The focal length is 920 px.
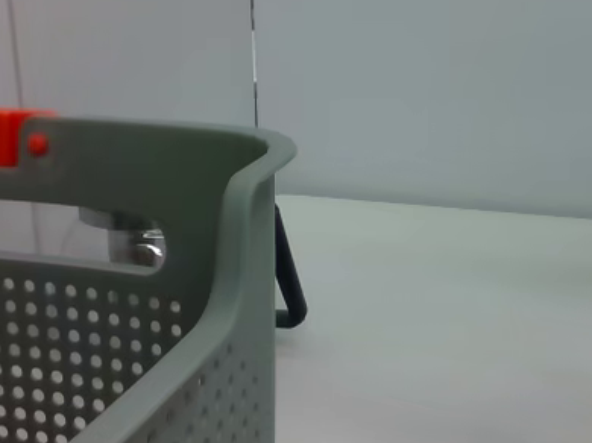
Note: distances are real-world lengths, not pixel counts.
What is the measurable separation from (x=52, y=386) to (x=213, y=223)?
0.11 m

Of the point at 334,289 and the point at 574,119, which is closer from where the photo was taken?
the point at 334,289

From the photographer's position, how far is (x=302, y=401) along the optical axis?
1.757 ft

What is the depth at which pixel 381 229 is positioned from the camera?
0.83 m

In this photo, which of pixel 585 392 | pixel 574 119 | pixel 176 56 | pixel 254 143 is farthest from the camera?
pixel 176 56

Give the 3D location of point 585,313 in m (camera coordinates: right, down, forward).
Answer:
(0.201, 0.064, 0.639)

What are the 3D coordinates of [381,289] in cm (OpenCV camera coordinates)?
(6.4, 5.1, 69.4)

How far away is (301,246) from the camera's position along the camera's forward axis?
79.1cm

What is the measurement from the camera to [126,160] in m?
0.37

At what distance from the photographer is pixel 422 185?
2.998 feet

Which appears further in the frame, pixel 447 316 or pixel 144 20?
pixel 144 20

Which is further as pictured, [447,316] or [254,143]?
[447,316]

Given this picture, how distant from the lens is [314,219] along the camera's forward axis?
866 millimetres

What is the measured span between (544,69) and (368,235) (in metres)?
0.23

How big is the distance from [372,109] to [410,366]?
0.39 meters

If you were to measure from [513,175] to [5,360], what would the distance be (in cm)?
57.9

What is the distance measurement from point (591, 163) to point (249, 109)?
34.6 cm

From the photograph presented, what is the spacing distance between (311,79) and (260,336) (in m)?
0.64

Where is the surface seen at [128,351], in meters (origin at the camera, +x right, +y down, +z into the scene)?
(-0.069, 0.054, 0.392)

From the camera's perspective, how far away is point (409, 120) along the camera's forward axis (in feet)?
2.95

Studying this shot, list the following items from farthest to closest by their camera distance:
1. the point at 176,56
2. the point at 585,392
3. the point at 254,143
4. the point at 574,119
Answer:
the point at 176,56, the point at 574,119, the point at 585,392, the point at 254,143

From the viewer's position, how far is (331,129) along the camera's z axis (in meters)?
0.93

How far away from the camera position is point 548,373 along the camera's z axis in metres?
0.56
